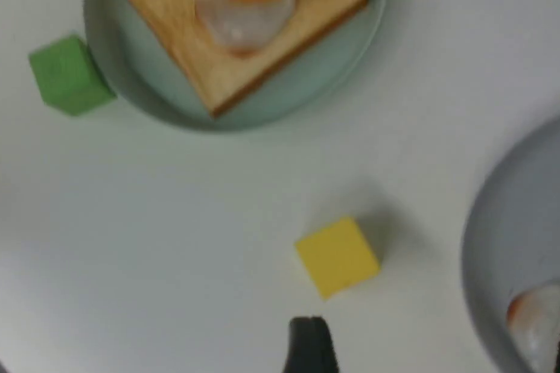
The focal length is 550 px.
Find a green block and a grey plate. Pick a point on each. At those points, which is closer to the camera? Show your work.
Green block: pixel (76, 91), depth ~ 33.5 cm
Grey plate: pixel (531, 241), depth ~ 29.3 cm
Depths: 29.3 < 33.5
Closer to the camera: grey plate
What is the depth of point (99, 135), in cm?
36.4
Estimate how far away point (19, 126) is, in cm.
37.9
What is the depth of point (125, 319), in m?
0.349
